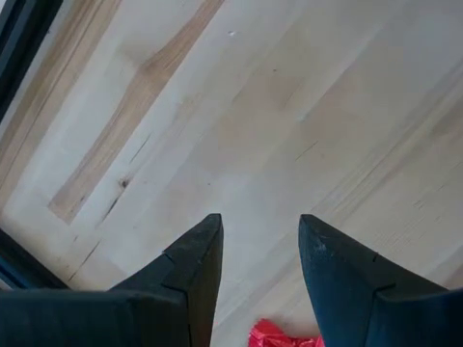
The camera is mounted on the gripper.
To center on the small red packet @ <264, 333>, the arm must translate right.
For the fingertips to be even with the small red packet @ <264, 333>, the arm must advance 0.085 m.
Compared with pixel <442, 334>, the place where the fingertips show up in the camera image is higher.
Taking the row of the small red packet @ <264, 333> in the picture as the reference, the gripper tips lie above it.
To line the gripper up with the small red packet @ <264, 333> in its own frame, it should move 0.012 m right and 0.137 m down.
